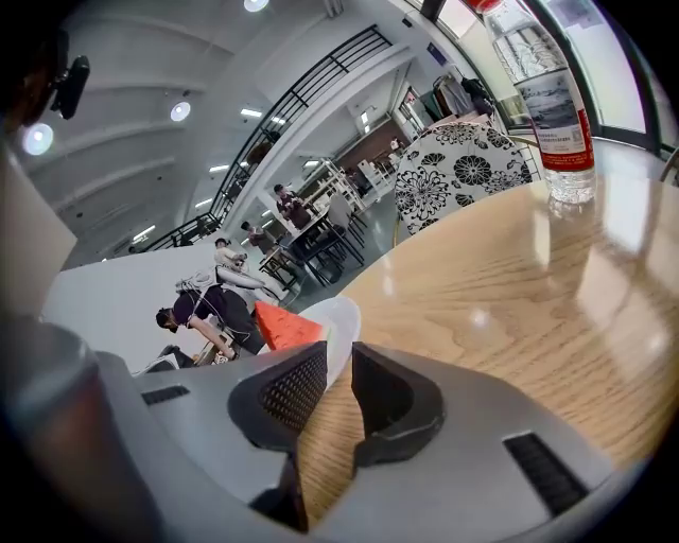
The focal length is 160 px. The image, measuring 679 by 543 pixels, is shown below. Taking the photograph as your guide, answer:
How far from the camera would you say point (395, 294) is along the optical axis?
16.0 centimetres

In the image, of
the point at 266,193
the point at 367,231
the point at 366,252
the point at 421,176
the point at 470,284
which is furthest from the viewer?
the point at 266,193

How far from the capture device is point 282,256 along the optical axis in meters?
3.433

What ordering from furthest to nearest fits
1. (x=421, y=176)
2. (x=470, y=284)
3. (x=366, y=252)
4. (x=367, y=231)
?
(x=367, y=231) → (x=366, y=252) → (x=421, y=176) → (x=470, y=284)

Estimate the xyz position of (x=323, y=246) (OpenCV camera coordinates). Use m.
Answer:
(-0.203, -0.229, 1.954)

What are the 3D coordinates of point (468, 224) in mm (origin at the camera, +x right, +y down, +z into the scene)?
(155, -49, 160)

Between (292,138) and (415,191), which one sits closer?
(415,191)

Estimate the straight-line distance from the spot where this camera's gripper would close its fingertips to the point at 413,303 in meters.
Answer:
0.081

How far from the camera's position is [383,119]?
4241 mm

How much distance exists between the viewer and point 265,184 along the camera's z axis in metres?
3.870

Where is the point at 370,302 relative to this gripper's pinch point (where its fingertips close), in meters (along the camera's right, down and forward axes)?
(0.042, -0.011, 0.067)

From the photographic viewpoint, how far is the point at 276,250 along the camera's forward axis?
10.899 ft

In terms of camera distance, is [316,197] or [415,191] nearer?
[415,191]

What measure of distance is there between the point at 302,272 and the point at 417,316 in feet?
11.429

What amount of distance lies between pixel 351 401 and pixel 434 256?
0.526 ft

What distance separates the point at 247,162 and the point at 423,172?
521.8 cm

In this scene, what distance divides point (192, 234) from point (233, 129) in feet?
11.621

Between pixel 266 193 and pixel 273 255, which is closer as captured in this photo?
pixel 273 255

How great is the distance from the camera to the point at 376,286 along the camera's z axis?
0.624ft

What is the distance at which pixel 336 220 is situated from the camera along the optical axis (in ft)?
5.227

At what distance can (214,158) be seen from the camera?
3768 mm

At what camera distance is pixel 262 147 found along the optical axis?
11.527 feet

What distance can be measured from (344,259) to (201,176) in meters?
5.747

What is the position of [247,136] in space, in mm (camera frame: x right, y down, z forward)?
(-2681, -3769, 3554)

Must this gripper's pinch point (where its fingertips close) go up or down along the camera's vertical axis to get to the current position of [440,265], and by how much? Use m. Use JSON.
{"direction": "up", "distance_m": 0.052}

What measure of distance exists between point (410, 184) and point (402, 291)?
1.237ft

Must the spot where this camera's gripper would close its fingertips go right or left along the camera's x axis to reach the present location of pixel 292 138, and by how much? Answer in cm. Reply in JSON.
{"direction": "left", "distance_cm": 109.3}
